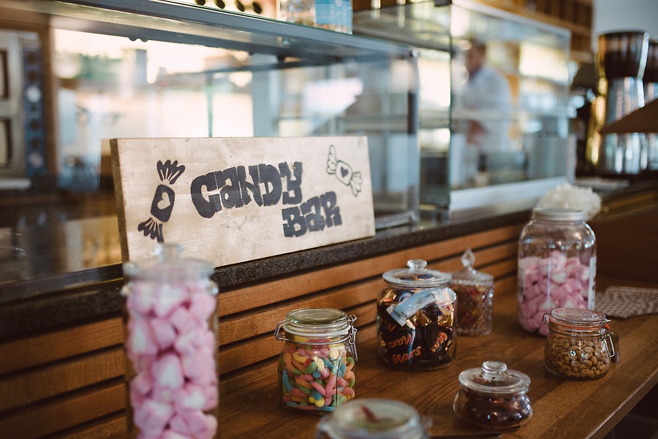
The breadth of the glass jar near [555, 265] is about 0.13 m.
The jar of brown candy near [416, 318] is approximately 0.12 m in width.
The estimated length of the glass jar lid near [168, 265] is 0.11 m.
